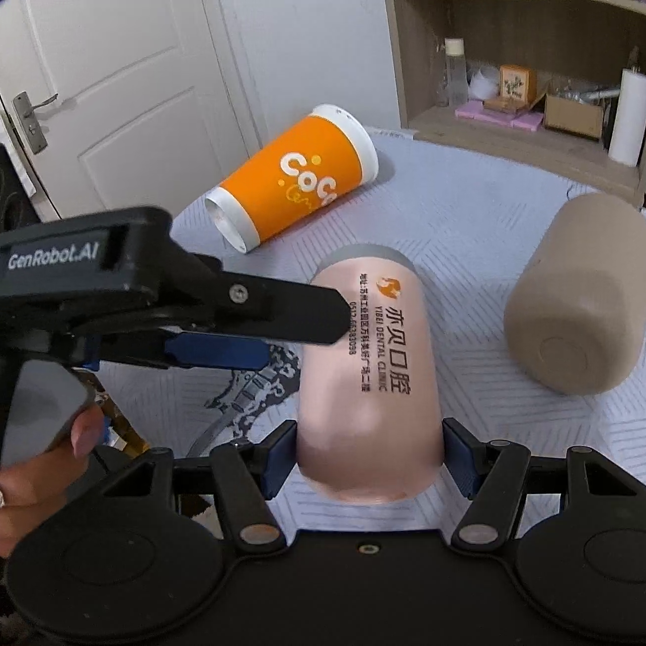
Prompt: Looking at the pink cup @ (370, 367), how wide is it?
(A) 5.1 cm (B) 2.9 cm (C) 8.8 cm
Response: (A) 5.1 cm

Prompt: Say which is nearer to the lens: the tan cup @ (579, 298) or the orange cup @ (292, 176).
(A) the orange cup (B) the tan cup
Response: (B) the tan cup

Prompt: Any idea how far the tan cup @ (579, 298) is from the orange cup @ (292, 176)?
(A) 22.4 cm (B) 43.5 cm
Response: (A) 22.4 cm

